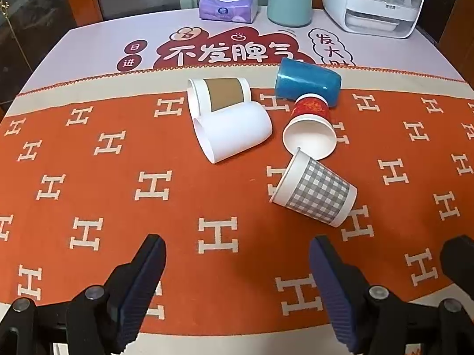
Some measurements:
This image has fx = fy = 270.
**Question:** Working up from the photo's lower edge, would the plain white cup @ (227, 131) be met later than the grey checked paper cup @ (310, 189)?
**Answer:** Yes

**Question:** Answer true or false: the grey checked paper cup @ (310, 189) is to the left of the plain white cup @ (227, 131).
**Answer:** False

